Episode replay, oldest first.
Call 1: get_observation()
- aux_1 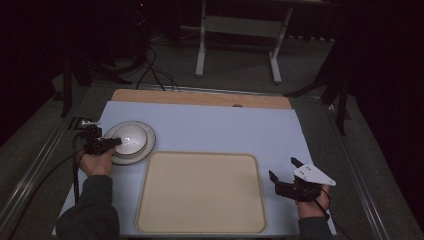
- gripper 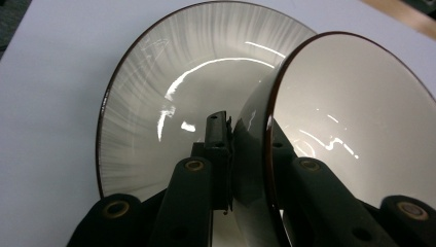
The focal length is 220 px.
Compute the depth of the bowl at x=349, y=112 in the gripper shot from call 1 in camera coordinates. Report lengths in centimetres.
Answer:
16.6 cm
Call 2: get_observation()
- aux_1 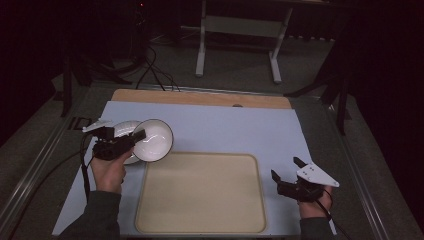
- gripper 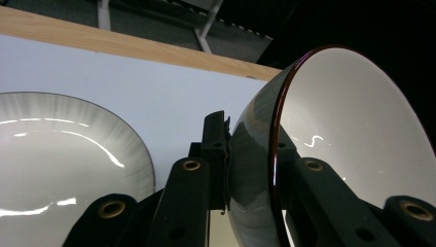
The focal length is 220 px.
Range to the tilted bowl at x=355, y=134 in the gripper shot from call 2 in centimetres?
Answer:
17.6 cm
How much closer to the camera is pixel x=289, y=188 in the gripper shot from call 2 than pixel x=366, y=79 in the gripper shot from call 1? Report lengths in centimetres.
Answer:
7.7 cm
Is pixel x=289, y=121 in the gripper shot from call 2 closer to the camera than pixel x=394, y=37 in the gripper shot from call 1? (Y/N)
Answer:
Y
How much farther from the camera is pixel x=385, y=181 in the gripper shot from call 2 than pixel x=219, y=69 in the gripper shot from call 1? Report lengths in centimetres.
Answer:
2.2 cm
